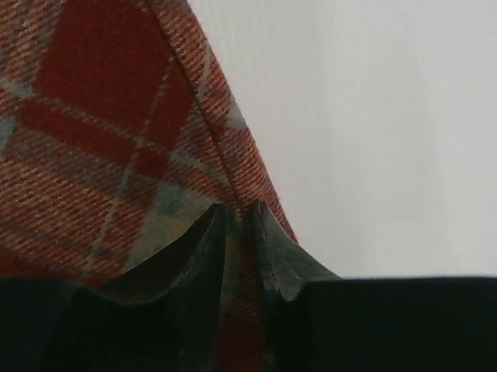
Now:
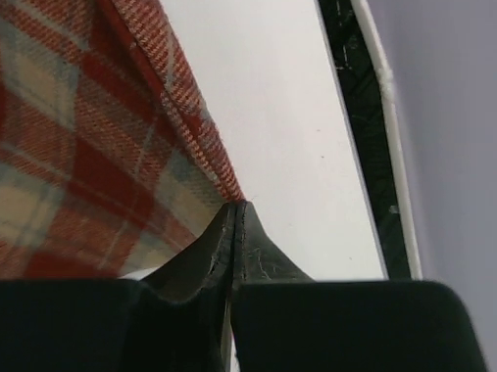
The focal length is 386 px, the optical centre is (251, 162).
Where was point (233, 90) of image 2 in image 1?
[431, 141]
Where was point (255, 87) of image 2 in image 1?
[458, 139]
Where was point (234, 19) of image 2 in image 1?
[446, 33]
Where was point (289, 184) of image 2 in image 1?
hidden
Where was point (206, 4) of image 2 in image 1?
[413, 6]
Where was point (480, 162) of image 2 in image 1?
out of view
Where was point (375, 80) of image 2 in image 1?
out of view
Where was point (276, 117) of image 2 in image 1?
[478, 187]
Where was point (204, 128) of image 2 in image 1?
moved
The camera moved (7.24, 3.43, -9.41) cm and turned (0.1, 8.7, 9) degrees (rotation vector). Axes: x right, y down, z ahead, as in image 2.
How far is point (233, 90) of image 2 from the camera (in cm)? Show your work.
In image 1: (431, 141)
Lens distortion: small
With the camera's turn undone = (431, 141) rotated by (-0.1, -8.7, -9) degrees = (359, 121)
Shift in x = 359 - 233 = 126 px
Pixels from centre = 359 - 251 = 108 px
Depth = (focal length * move right - pixels from centre * move ahead) / shift = (386 * 7.24 - 108 * (-9.41)) / 126 = (2794.64 - (-1016.28)) / 126 = 3810.92 / 126 = 30.2 cm
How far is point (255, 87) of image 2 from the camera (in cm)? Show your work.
In image 1: (458, 139)
Lens distortion: small
With the camera's turn undone = (458, 139) rotated by (-0.1, -8.7, -9) degrees = (382, 116)
Shift in x = 382 - 255 = 127 px
Pixels from centre = 382 - 251 = 131 px
Depth = (focal length * move right - pixels from centre * move ahead) / shift = (386 * 7.24 - 131 * (-9.41)) / 127 = (2794.64 - (-1232.71)) / 127 = 4027.35 / 127 = 31.7 cm
